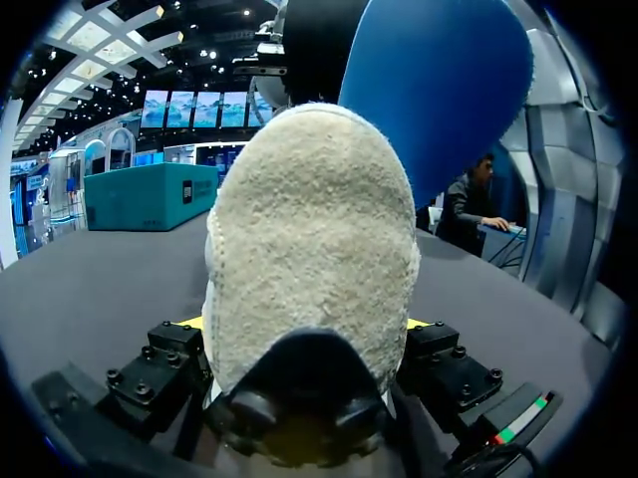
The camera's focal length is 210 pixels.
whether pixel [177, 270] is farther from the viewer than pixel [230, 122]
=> nope
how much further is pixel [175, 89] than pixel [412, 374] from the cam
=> 350.3 cm
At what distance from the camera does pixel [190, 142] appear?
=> 427.4 cm
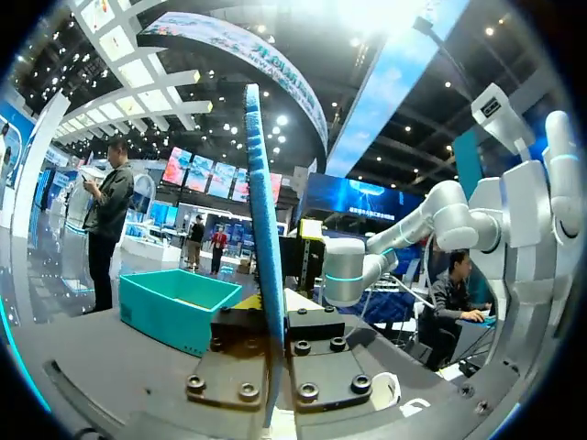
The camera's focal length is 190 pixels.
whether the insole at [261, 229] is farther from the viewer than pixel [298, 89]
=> nope
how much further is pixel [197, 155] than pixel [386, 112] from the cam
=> 282.1 cm
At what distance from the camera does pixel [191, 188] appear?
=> 626.3 cm
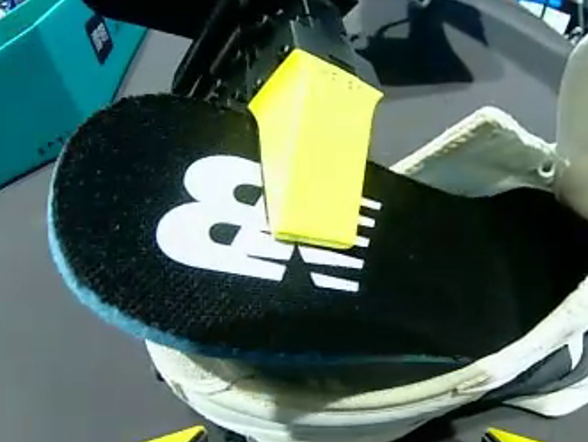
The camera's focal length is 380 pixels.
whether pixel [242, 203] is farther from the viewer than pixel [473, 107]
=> nope
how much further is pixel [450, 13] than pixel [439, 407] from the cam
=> 34.8 cm
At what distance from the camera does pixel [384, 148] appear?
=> 26.9 cm
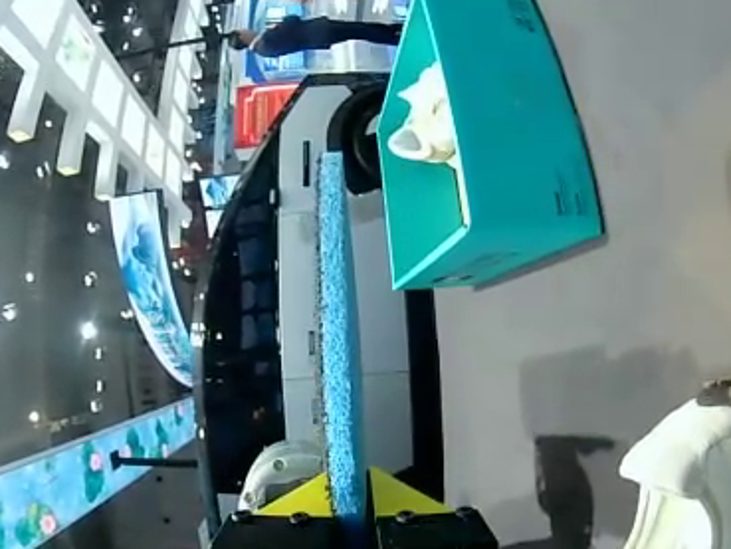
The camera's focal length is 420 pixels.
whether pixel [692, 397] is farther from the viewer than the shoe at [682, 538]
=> yep
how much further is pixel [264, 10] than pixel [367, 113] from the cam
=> 342.7 cm
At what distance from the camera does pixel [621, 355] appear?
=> 32.3 cm
